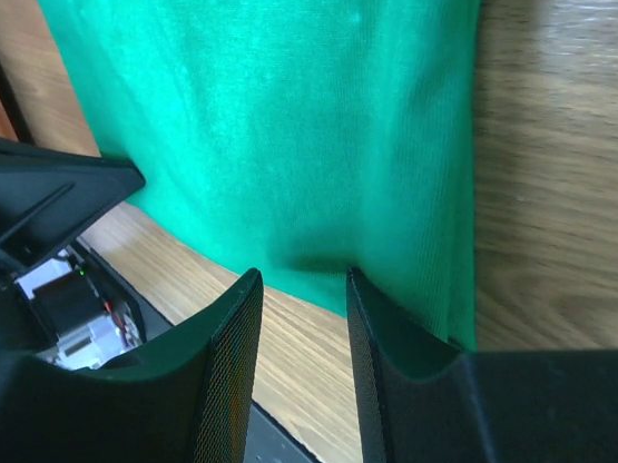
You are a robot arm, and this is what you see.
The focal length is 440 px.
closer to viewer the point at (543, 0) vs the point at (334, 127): the point at (543, 0)
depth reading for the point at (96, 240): 447 millimetres
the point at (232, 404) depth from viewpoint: 100 millimetres
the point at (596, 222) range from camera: 88 millimetres
